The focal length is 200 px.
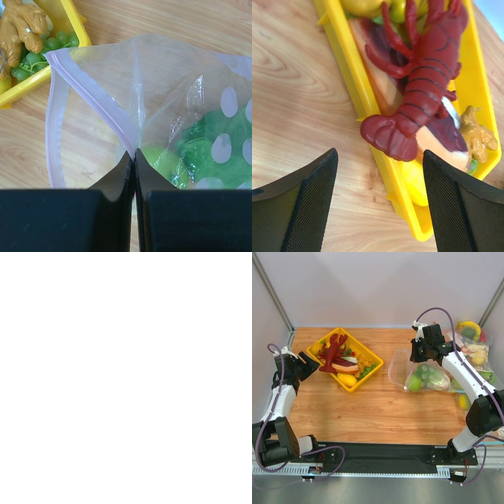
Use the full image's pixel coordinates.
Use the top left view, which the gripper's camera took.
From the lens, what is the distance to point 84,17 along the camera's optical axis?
0.326 metres

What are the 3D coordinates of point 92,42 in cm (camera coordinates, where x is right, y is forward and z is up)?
(-5.3, 32.7, 13.3)

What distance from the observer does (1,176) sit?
41.2 centimetres

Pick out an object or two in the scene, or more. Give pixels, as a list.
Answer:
- round green fruit [160,160]

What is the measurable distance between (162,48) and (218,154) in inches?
6.77

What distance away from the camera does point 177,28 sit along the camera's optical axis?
29.3 cm

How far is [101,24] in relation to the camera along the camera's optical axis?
1.052ft

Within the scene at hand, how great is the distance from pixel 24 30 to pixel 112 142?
206 millimetres

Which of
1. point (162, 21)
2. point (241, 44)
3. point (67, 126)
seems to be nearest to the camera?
point (241, 44)

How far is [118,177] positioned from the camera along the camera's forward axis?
0.299 ft

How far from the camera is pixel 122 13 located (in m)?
0.310

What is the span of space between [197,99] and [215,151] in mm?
75

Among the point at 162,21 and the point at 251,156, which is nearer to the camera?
the point at 251,156

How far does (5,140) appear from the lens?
0.398 meters

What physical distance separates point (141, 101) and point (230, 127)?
126mm

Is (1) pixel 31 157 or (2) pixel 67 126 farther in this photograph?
(1) pixel 31 157

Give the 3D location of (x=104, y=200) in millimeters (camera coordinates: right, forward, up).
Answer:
(-4, 38, -14)

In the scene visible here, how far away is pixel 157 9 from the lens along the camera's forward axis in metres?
0.296
